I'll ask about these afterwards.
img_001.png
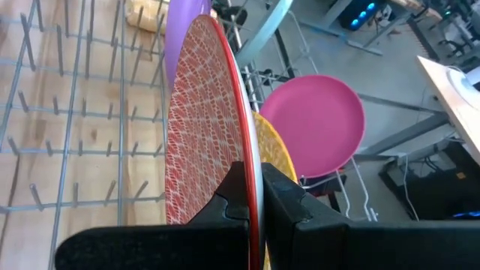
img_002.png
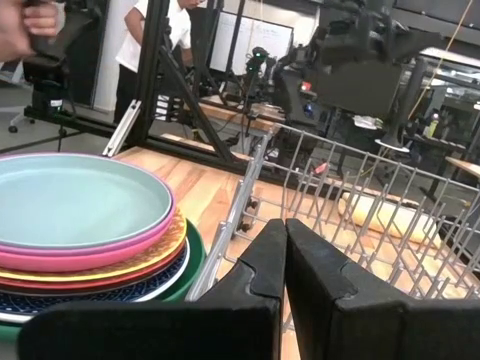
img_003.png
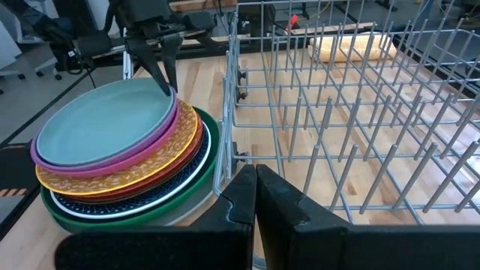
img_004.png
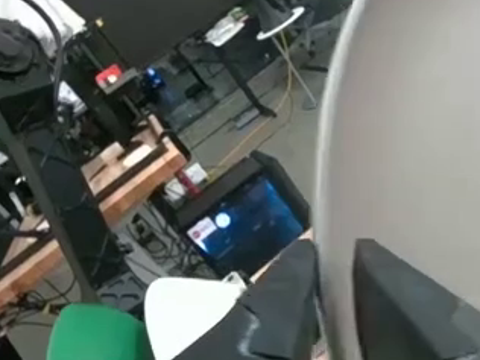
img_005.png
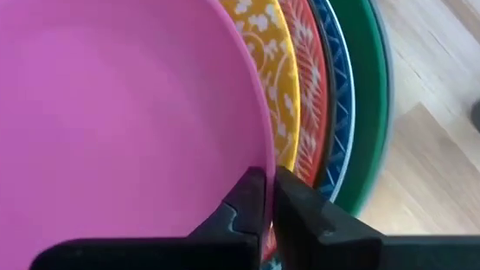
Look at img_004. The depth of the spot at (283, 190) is 2.04 m.
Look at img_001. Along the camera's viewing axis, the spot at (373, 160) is 2.06 m out.
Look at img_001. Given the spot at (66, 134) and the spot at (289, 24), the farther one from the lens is the spot at (289, 24).
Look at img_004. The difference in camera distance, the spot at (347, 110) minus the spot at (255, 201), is -1.92 m.
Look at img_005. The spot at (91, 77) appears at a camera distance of 0.14 m.
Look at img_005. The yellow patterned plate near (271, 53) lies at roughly 0.11 m from the camera.
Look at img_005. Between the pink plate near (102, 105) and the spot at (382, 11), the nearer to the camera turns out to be the pink plate near (102, 105).
